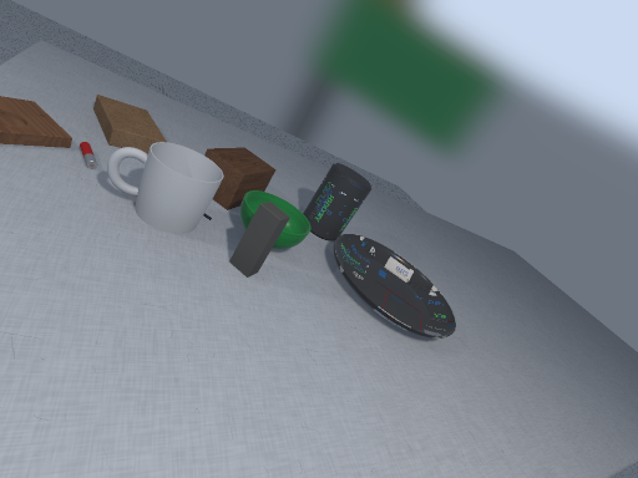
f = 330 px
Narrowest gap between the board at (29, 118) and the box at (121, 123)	0.052 m
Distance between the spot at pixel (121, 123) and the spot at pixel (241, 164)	0.164 m
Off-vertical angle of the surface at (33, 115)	90 degrees
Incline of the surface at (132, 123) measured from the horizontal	0 degrees
